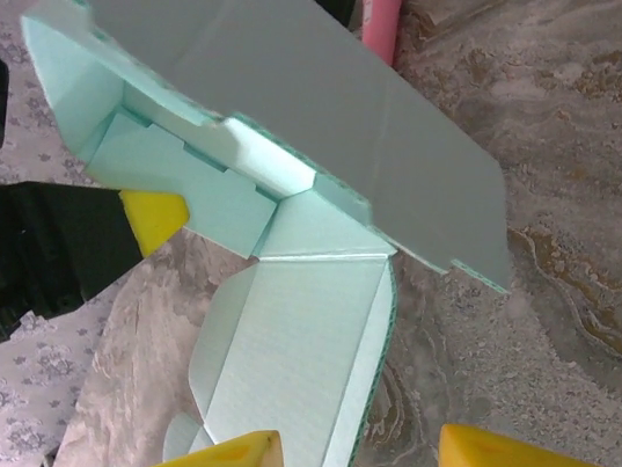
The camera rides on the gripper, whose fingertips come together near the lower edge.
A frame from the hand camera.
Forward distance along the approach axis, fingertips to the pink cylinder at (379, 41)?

0.324 m

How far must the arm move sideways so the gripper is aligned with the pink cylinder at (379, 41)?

right: 0.018 m

